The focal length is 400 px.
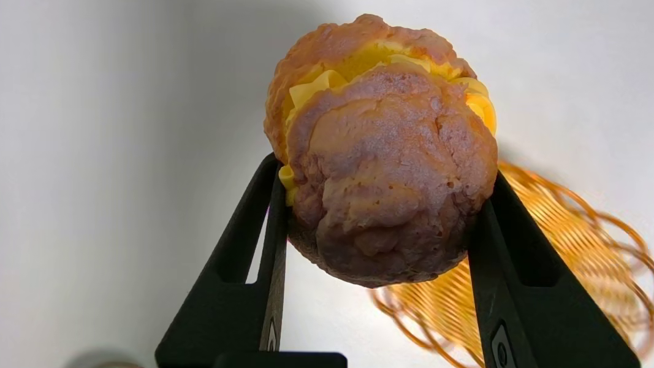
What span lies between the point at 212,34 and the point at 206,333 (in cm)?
23.1

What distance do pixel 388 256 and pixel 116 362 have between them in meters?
0.266

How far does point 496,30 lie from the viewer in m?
0.263

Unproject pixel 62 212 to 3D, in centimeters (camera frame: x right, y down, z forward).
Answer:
(-17.8, 1.9, 27.1)

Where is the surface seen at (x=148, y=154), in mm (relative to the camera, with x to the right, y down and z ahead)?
(-119, -20, 268)

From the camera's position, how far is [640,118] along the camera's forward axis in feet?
0.894

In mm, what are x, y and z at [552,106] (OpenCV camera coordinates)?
(157, -54, 270)

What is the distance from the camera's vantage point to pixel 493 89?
0.878ft

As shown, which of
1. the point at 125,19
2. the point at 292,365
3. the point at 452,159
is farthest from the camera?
the point at 125,19

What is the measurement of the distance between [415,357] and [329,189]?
233 mm

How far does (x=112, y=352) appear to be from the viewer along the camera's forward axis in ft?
0.926

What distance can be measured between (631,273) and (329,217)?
0.785ft

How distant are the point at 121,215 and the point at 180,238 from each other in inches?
1.66

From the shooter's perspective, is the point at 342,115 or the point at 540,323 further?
the point at 342,115

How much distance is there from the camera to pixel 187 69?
262 millimetres

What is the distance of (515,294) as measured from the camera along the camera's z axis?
0.253 feet

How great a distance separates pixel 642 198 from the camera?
0.917 feet

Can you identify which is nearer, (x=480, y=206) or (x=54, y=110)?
(x=480, y=206)

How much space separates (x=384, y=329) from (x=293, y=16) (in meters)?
0.223

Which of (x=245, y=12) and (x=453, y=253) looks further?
(x=245, y=12)

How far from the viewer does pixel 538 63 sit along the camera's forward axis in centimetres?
26.6

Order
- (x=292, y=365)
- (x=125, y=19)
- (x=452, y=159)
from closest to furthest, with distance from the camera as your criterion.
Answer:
(x=292, y=365)
(x=452, y=159)
(x=125, y=19)

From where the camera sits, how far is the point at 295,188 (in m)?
0.107
